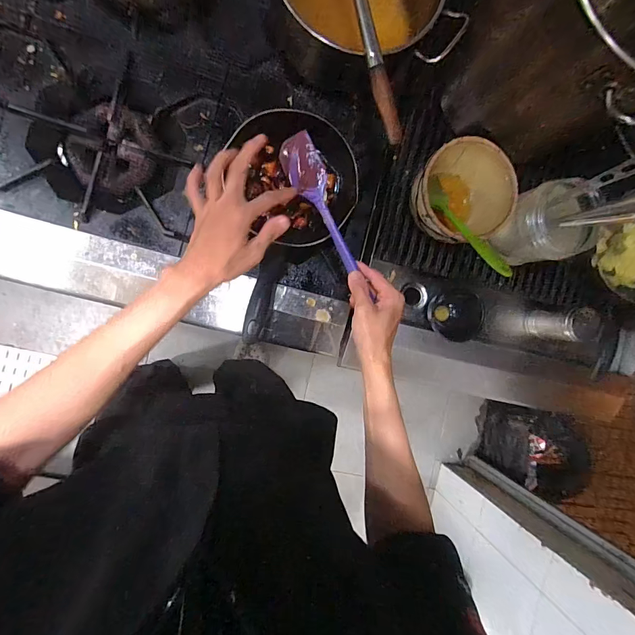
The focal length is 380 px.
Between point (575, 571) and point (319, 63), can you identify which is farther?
point (575, 571)

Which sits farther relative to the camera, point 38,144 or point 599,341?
point 599,341

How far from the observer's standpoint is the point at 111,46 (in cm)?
61.1

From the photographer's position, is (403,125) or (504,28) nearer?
(504,28)

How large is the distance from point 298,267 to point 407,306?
23.7 cm

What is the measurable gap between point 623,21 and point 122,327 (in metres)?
0.789

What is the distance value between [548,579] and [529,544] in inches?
3.76

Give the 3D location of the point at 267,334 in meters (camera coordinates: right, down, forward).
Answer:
(-0.088, 0.030, 0.670)

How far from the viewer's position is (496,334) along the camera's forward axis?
837 mm

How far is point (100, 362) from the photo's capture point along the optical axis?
374mm

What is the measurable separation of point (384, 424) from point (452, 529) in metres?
1.344

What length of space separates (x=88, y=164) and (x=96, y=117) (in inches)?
3.11

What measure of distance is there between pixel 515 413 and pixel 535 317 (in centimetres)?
108.5

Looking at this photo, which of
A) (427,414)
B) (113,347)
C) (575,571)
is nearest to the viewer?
(113,347)

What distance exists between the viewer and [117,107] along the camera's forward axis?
626 millimetres

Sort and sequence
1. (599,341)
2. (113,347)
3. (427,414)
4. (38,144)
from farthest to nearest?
(427,414) → (599,341) → (38,144) → (113,347)

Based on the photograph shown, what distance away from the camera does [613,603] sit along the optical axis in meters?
0.860

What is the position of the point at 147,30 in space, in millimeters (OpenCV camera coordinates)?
(-276, -466, 615)

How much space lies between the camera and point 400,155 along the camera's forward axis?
0.675 metres

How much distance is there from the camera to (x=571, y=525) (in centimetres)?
117.8

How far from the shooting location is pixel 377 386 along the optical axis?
0.472m

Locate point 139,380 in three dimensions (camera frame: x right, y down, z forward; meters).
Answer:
(-0.323, 0.115, 0.687)

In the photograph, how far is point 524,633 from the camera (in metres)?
1.102
